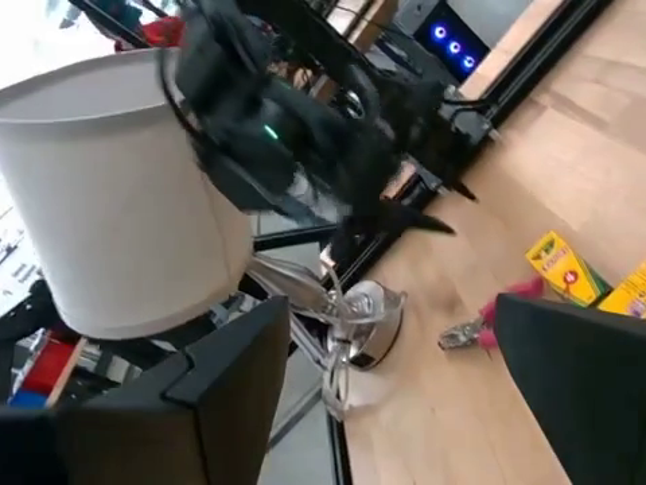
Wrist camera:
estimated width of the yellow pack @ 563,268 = 36 millimeters
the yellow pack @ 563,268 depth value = 418 millimeters
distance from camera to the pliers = 469 millimeters
